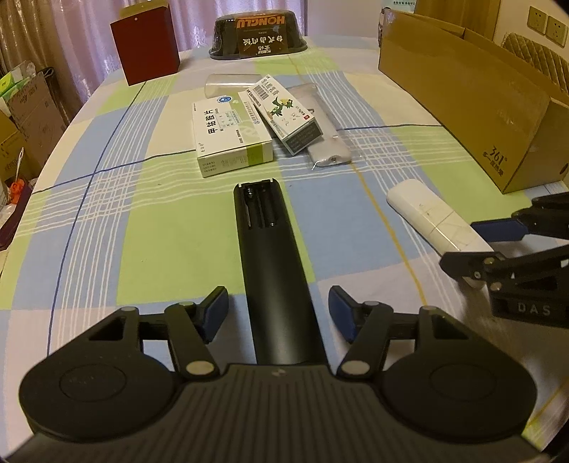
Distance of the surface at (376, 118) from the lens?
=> 0.301 m
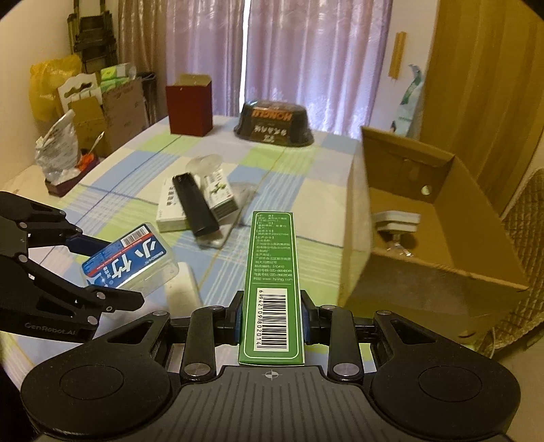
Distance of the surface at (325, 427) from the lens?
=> 0.039 m
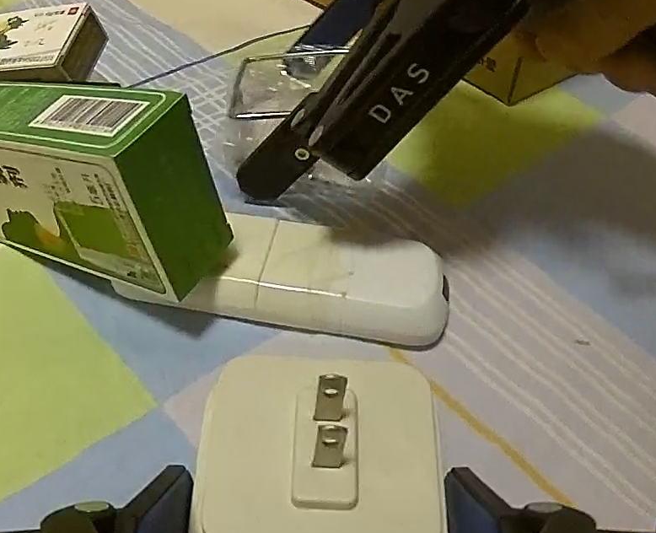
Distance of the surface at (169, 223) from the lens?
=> 0.168 m
